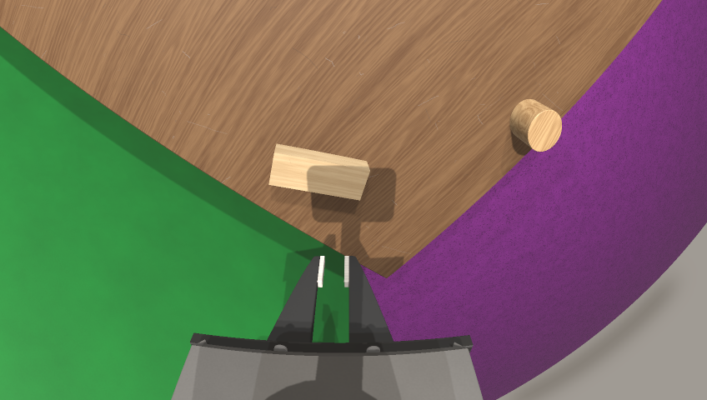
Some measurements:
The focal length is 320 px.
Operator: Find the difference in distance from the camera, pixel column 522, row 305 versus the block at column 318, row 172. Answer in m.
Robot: Approximately 1.82 m.
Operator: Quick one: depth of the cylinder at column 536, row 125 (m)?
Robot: Approximately 0.23 m.
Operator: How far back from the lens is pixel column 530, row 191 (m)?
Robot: Approximately 1.45 m.
